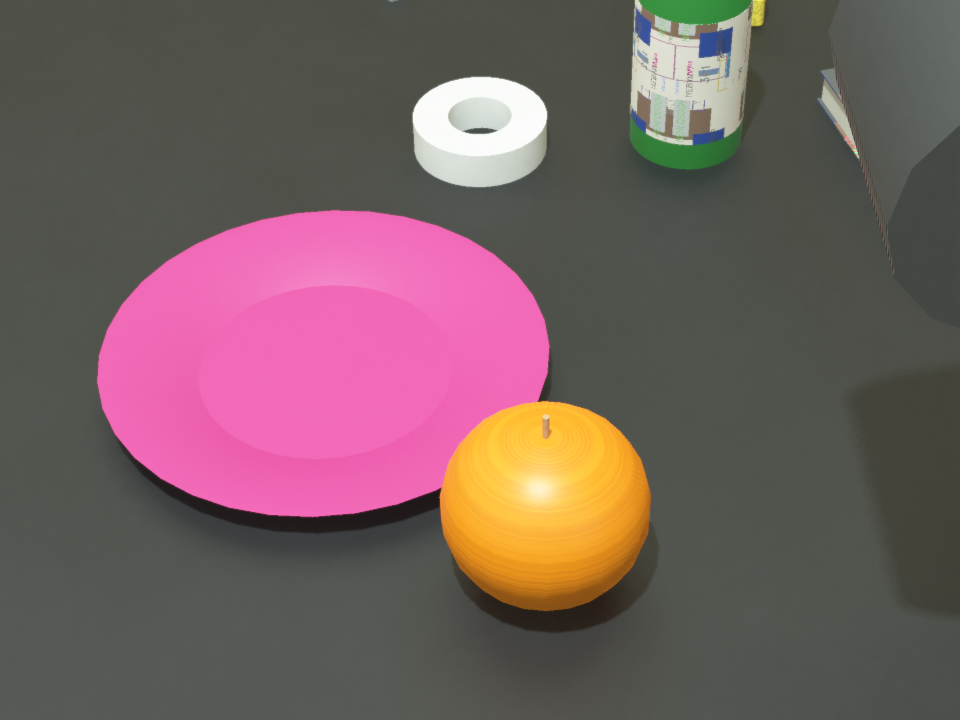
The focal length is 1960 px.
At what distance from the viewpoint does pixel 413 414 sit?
0.841 meters

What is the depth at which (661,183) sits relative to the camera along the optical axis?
3.160ft

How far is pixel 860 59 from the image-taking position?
1.978 ft

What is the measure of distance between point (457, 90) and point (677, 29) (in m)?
0.129

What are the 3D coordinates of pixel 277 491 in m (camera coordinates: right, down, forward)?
(-0.082, 0.054, 0.798)

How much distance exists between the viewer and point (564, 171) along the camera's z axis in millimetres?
972

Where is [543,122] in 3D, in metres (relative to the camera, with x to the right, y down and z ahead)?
(0.031, -0.117, 0.970)

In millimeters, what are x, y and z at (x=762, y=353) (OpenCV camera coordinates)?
(126, -3, 872)

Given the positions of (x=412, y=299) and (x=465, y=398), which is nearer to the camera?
(x=465, y=398)

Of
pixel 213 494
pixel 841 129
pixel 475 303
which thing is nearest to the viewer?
pixel 213 494

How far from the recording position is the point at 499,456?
72.7 centimetres

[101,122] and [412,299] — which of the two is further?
[101,122]

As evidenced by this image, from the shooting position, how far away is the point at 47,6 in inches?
42.94

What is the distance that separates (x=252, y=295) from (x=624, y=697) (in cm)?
27.6

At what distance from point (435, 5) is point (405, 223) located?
21.0 centimetres

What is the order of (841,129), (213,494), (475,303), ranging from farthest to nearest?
(841,129) > (475,303) > (213,494)

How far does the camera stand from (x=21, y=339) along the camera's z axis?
887 millimetres

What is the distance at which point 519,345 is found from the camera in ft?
2.820

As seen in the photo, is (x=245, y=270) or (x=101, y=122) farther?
(x=101, y=122)

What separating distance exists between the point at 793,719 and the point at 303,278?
317 mm

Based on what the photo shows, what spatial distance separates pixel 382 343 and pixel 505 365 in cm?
6.0

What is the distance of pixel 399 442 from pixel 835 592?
19.1 centimetres

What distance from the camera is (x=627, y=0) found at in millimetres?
1085
